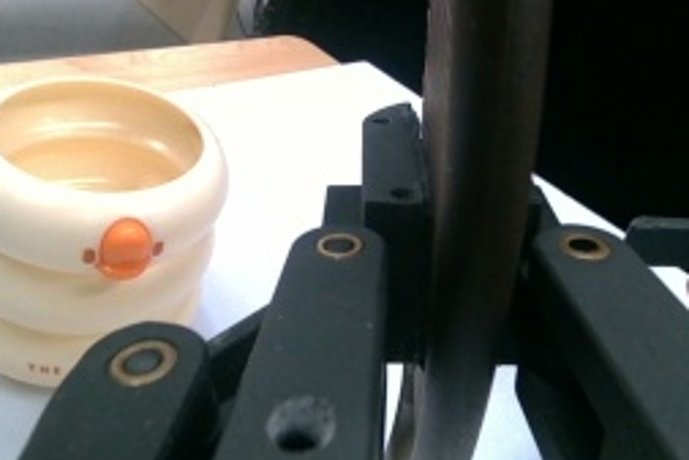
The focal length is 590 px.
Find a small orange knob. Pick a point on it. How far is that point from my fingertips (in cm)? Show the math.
Where the fingertips would meet: at (417, 157), depth ≈ 11.2 cm
Small orange knob: at (126, 240), depth ≈ 19.8 cm
Ahead = object depth - fingertip depth = 19.8 - 11.2 = 8.6 cm
Right of the fingertips ≈ -9.0 cm
Down from the fingertips ≈ 3.0 cm
Distance = sqrt(ahead^2 + right^2 + down^2) = sqrt(8.6^2 + (-9.0)^2 + 3.0^2) = 12.8 cm
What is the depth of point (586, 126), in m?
1.19
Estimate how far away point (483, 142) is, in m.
0.07
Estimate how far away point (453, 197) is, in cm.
6.9
